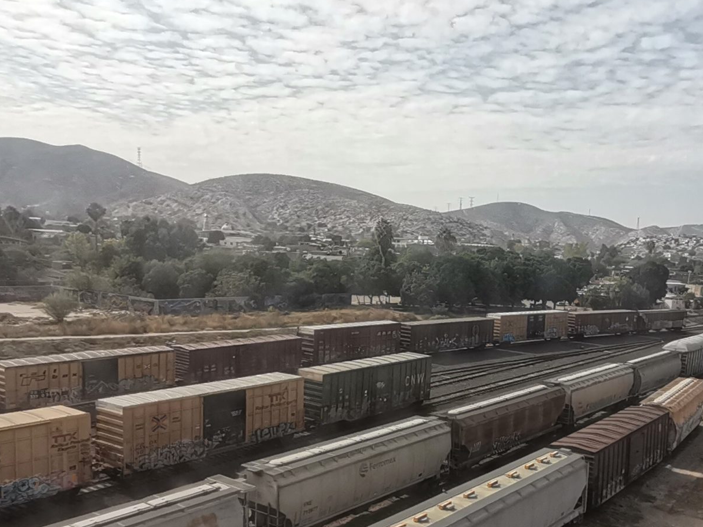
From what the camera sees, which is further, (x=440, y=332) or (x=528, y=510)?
(x=440, y=332)

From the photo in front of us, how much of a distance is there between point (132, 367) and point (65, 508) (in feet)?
45.4

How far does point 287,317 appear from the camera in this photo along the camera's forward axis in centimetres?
7688

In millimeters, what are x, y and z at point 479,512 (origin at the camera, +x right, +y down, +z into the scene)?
(3300, 6432, 17641)

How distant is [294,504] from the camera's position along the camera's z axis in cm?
1951

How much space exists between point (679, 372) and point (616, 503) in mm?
28863

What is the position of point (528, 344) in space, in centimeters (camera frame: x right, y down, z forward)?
(1822, 844, 7169)

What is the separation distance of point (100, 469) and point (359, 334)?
28.3 m

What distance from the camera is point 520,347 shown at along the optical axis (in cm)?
6906

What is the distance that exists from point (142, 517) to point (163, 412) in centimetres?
1105

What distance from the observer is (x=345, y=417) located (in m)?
35.4

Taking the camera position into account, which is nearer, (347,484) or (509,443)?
(347,484)

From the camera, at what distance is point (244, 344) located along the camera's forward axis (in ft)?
139

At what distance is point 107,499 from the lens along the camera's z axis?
81.9 ft

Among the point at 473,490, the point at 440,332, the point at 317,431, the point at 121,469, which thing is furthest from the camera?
the point at 440,332

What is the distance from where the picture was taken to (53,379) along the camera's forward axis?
111ft

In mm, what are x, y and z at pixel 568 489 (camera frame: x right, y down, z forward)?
(6978, 7273, 21791)

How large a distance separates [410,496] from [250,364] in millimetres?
18980

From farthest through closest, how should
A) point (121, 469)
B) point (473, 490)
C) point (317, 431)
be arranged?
point (317, 431), point (121, 469), point (473, 490)

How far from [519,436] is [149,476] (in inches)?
601

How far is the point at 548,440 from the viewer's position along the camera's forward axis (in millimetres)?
34946

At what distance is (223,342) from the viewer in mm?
55470

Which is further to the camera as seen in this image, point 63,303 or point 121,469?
point 63,303
